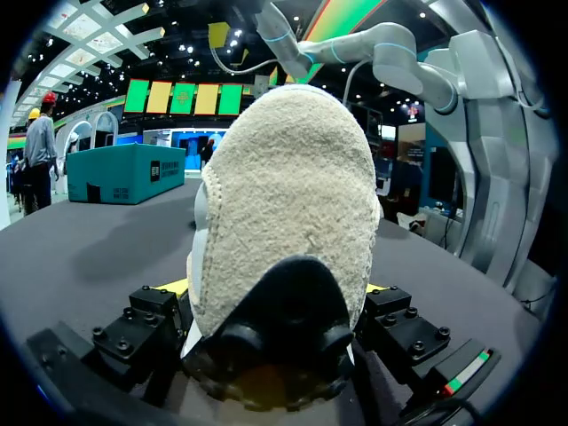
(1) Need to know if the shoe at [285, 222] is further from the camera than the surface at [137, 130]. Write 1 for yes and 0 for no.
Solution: 0
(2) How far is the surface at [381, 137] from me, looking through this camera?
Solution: 232.8 cm
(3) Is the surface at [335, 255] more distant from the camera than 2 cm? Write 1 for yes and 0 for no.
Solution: 1
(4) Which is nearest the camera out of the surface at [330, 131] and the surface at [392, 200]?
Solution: the surface at [330, 131]
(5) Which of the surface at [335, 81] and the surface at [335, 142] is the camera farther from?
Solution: the surface at [335, 81]
